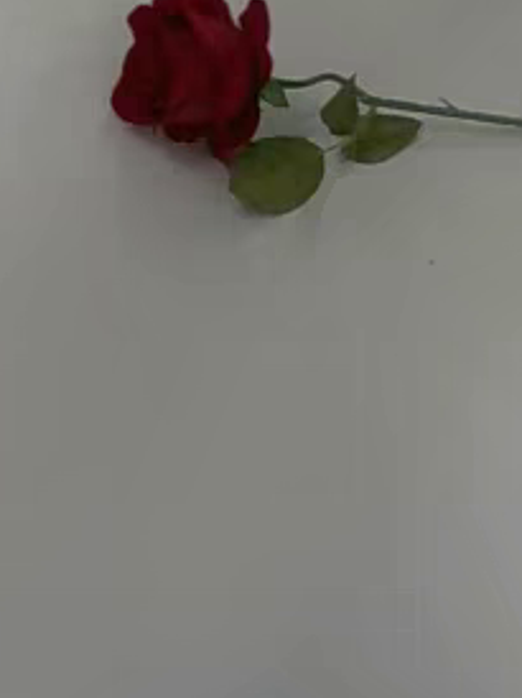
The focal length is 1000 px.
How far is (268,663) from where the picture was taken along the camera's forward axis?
16.99 inches

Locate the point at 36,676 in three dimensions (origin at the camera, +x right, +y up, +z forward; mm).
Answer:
(-85, -123, 401)

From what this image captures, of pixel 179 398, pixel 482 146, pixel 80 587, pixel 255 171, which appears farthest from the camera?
pixel 482 146

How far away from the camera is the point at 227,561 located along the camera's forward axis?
444mm

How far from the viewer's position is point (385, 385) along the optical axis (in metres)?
0.51

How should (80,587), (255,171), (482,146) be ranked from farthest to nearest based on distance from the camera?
(482,146)
(255,171)
(80,587)

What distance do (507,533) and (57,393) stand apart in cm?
22.1

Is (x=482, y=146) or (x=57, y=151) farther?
(x=482, y=146)

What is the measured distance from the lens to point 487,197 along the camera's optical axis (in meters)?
0.58

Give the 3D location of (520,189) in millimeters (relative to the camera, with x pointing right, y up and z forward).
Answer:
(156, 96, 598)

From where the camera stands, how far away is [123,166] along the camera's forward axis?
51.3 cm

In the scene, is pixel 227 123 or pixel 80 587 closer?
pixel 80 587

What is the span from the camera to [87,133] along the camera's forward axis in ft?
1.69

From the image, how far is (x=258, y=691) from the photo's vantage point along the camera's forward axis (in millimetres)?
426

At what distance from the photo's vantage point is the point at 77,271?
47.8 centimetres

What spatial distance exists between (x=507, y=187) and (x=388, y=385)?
0.17 m

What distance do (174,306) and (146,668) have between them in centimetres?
16.1

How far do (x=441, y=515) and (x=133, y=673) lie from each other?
16.0 cm

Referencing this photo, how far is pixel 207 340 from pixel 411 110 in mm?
214

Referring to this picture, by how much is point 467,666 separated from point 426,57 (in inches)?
14.24

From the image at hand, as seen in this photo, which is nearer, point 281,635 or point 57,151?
point 281,635

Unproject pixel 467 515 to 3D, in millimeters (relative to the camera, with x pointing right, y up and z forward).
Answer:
(96, -76, 491)

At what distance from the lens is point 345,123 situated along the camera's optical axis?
1.775 ft
